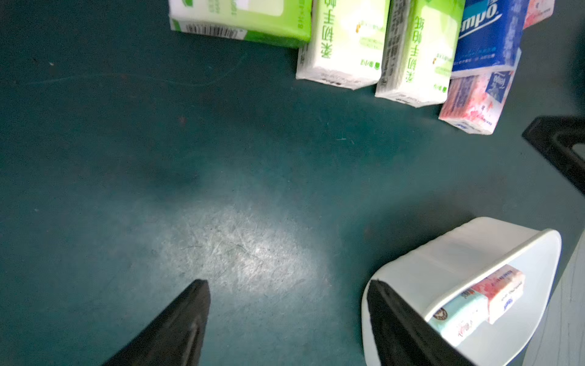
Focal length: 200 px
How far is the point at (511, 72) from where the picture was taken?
It's roughly 18.1 centimetres from the lens.
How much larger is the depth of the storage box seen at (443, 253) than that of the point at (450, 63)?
Estimated 5.2 centimetres.
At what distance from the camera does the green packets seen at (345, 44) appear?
The camera is 12.0 centimetres from the green packets seen at (345, 44).
